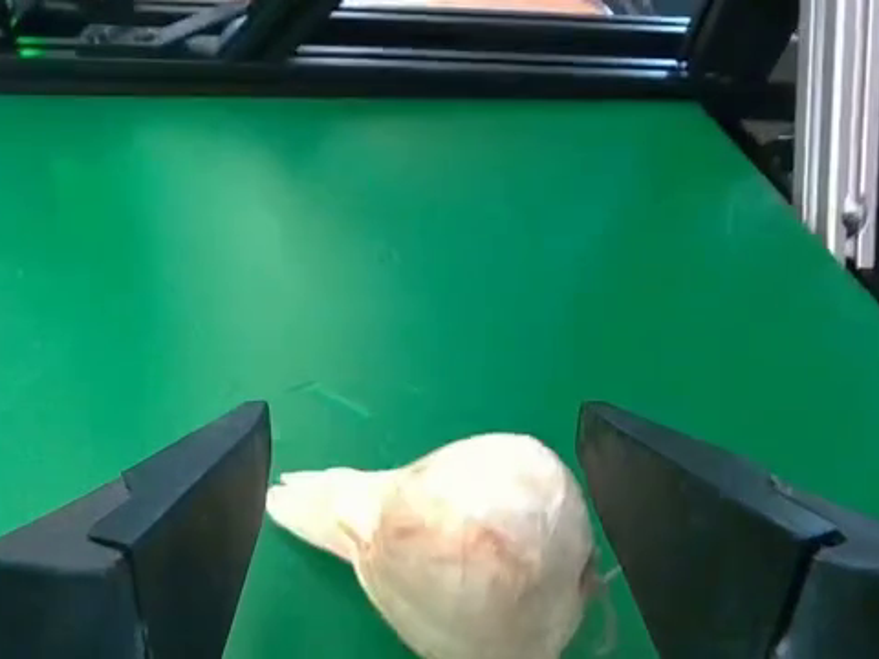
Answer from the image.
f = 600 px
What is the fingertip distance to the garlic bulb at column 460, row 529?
0.020 m
